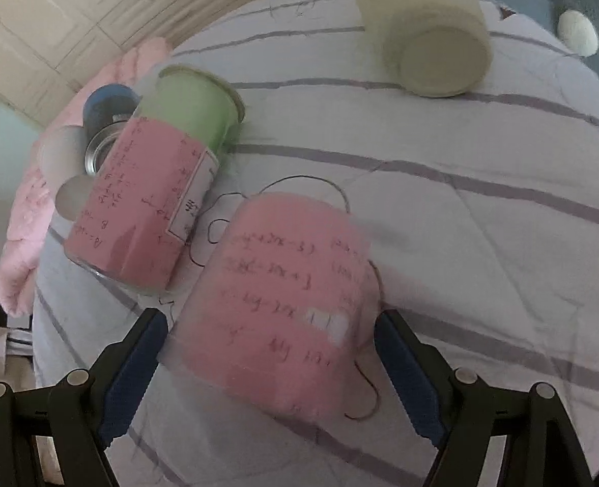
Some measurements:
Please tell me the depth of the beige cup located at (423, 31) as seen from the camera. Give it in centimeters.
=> Approx. 11.1 cm.
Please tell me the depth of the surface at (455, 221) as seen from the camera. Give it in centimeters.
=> Approx. 12.4 cm.
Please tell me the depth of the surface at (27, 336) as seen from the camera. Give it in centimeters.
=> Approx. 59.3 cm.
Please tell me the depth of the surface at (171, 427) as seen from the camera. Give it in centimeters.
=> Approx. 13.7 cm.
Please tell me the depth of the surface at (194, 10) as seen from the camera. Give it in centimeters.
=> Approx. 136.3 cm.
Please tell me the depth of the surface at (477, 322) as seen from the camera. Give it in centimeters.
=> Approx. 10.6 cm.
